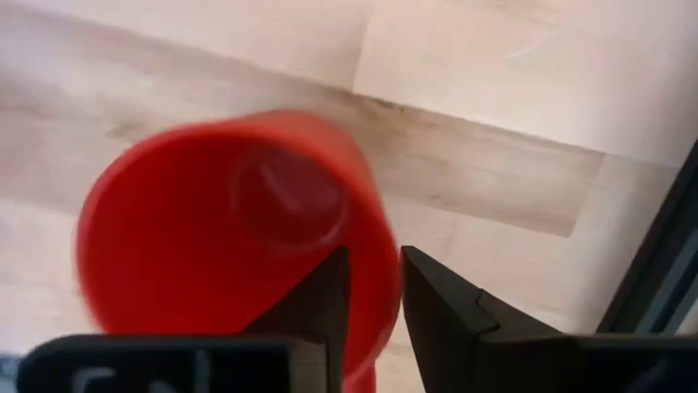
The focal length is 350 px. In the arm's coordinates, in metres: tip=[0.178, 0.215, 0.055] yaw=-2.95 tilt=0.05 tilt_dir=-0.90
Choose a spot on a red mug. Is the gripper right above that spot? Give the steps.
Red mug: pixel (236, 236)
Where the gripper would land: (381, 259)
Gap right in the picture ≈ -0.061 m
Gap up in the picture ≈ -0.013 m, ignoring height (the point only appears above the landing spot because of the viewpoint)
Picture right, in the arm's axes = (cos(yaw), sin(yaw)) = (cos(-2.95), sin(-2.95)) = (-0.982, -0.190)
Picture up, in the arm's axes = (-sin(yaw), cos(yaw)) = (0.190, -0.982)
Move = gap right × picture right + gap up × picture up = -0.061 × (-0.982, -0.190) + (-0.013) × (0.190, -0.982) = (0.057, 0.024) m
New position = tip + move = (0.178, 0.215) + (0.057, 0.024) = (0.235, 0.239) m
Distance to move = √(0.057² + 0.024²) = 0.062 m
Lined up (within 0.02 m)? 0.062 ≥ 0.02, so no
